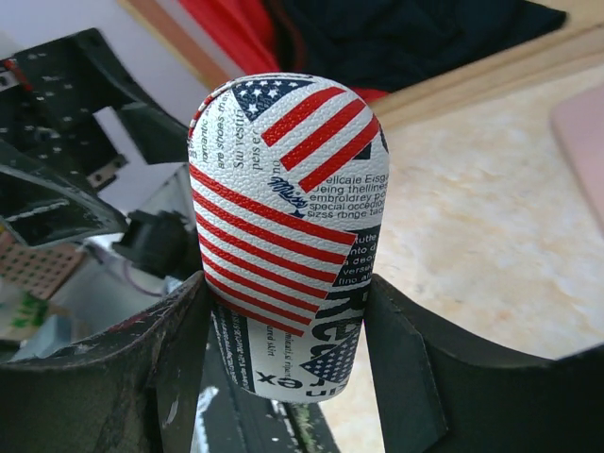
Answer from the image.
For this image, determine the depth of the spot at x=393, y=151.
Options: 24 centimetres | 35 centimetres | 50 centimetres
50 centimetres
Which is further off, the spot at x=308, y=27 or the spot at x=52, y=252?
Options: the spot at x=308, y=27 | the spot at x=52, y=252
the spot at x=52, y=252
For this image, determine the depth of the spot at x=63, y=413.
Options: 5 centimetres | 10 centimetres
5 centimetres
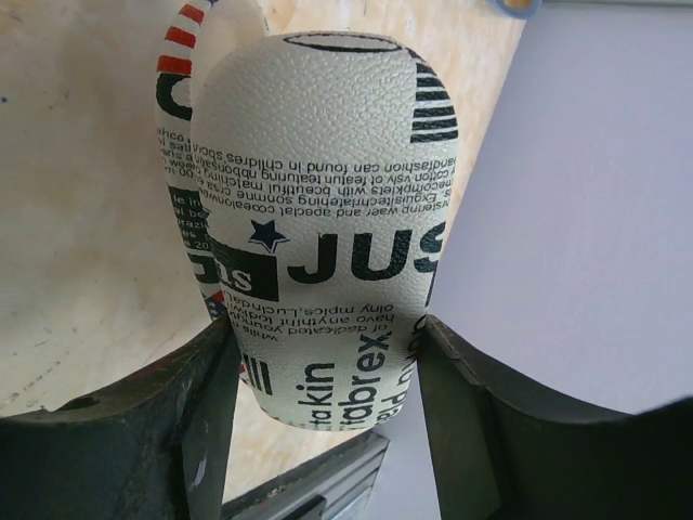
For this image, determine the depth of the spot at x=446, y=35.
Options: 17 centimetres | 36 centimetres | 8 centimetres | 4 centimetres
36 centimetres
Which is further off, the spot at x=471, y=96 or the spot at x=51, y=373?
Options: the spot at x=51, y=373 | the spot at x=471, y=96
the spot at x=471, y=96
For this image, determine the depth of the spot at x=455, y=284.
Options: 64 centimetres | 139 centimetres
64 centimetres
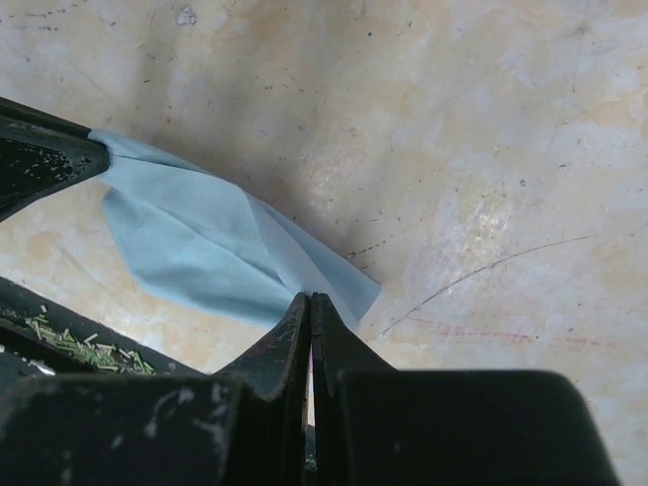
For this image, determine the depth of the spot at x=137, y=177.
Options: 24 centimetres | 17 centimetres
17 centimetres
For this image, determine the depth of the spot at x=521, y=53.
Options: 6 centimetres | 10 centimetres | 16 centimetres
16 centimetres
